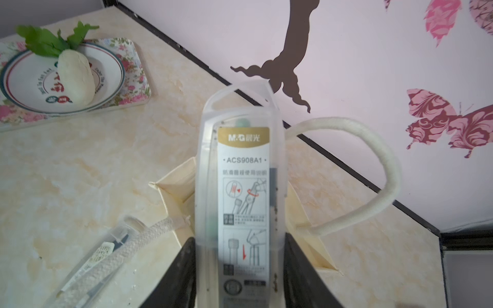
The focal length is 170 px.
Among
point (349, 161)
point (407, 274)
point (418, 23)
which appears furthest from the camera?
point (349, 161)

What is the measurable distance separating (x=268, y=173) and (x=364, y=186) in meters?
0.50

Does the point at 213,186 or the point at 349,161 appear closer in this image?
the point at 213,186

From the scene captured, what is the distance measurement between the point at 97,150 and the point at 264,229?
37.6 cm

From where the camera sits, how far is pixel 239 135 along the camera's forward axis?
8.4cm

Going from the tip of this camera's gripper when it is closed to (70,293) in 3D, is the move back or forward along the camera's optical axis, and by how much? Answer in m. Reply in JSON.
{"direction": "forward", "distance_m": 0.020}

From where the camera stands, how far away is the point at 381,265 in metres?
0.37

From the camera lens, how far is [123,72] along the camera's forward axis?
15.28 inches

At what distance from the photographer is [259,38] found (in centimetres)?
41.7

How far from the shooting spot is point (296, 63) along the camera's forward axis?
1.356ft

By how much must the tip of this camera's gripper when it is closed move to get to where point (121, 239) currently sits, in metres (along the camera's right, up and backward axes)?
(-0.184, -0.081, -0.170)

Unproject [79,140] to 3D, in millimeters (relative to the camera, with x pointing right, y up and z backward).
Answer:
(-306, 13, -327)

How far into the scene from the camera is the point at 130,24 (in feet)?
1.66

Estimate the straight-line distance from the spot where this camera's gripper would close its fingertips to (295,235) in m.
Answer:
0.18

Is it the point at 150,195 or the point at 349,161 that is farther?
the point at 349,161

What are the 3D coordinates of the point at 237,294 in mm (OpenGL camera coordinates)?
(-1, -63, -80)

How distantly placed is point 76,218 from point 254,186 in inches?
13.35

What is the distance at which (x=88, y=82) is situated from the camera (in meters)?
0.34

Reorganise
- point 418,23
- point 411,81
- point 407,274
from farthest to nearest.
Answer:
point 407,274 > point 411,81 > point 418,23

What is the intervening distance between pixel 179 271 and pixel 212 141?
5.4cm

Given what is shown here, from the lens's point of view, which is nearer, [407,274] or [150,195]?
[150,195]

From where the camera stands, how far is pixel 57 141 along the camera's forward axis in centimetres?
31.6

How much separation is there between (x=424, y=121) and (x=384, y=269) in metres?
0.30

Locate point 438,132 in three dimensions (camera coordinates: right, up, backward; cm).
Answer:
(41.1, 3.1, -35.8)

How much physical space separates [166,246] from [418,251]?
0.56m

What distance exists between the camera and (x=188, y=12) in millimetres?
462

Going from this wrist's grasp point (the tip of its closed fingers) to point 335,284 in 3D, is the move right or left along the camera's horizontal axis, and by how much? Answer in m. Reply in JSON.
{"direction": "right", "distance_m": 0.180}
